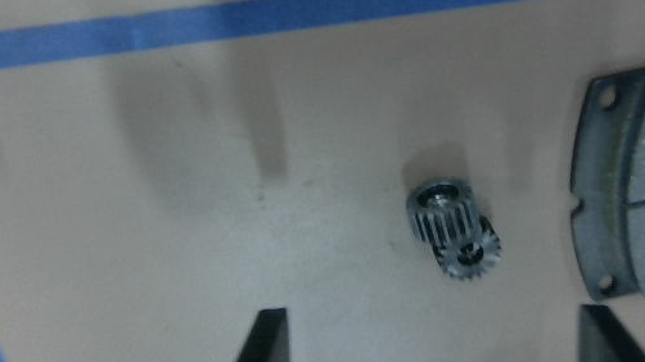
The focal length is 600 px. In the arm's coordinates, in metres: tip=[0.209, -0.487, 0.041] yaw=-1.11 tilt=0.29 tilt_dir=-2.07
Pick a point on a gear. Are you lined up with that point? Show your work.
Gear: at (468, 258)
Going straight down, the gripper lands at: (401, 246)
Offset right in the image ~ 0.021 m
Offset up in the image ~ -0.004 m
Image right, in the arm's axes = (cos(yaw), sin(yaw)) = (cos(-1.11), sin(-1.11)) = (0.445, -0.896)
Image up, in the arm's axes = (-sin(yaw), cos(yaw)) = (0.896, 0.445)
Move = offset right * image right + offset up * image up = 0.021 * (0.445, -0.896) + (-0.004) * (0.896, 0.445) = (0.006, -0.021) m
New position = tip + move = (0.209, -0.487) + (0.006, -0.021) = (0.215, -0.508) m
Distance to move = sqrt(0.006**2 + (-0.021)**2) = 0.022 m
Lined up (within 0.02 m)? 0.022 >= 0.02, so no
